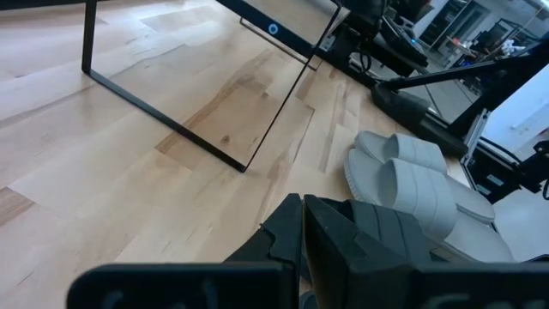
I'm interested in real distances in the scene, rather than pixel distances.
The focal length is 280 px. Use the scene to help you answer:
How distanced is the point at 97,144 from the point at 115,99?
72 millimetres

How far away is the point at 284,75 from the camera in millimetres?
554

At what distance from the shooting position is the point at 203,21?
1.833 feet

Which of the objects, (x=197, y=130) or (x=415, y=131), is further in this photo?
(x=415, y=131)

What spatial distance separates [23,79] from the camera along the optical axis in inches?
11.04

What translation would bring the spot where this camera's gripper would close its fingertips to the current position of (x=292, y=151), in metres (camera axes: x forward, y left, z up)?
(0.280, -0.012, 0.027)

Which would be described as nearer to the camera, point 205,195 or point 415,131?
point 205,195

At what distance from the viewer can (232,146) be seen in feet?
1.117

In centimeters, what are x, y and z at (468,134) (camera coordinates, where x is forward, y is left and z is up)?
(70.3, -49.1, 5.9)

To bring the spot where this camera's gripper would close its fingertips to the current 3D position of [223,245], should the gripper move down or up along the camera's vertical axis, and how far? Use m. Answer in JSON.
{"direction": "down", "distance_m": 0.062}

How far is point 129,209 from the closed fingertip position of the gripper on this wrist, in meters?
0.189

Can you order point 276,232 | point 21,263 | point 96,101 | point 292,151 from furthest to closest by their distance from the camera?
point 292,151, point 96,101, point 21,263, point 276,232

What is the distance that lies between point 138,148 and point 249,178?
0.120m

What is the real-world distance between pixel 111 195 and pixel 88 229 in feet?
0.114

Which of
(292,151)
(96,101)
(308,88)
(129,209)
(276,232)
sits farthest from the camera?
(308,88)

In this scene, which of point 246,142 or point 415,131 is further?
point 415,131

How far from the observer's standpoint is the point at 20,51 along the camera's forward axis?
0.996ft

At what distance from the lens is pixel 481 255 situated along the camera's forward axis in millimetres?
365

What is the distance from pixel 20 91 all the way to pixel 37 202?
133mm

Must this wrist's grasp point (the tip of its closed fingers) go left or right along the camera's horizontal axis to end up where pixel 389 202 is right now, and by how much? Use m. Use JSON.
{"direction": "right", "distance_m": 0.126}

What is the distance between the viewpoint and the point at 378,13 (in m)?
0.620

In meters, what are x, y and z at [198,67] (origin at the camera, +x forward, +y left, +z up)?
(0.429, 0.121, 0.139)

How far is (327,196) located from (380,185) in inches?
2.81

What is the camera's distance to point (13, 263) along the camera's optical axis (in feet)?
0.596

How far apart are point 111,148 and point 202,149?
91 mm

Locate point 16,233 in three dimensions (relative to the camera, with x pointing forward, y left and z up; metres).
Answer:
(0.193, 0.182, -0.054)

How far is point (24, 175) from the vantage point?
0.723 ft
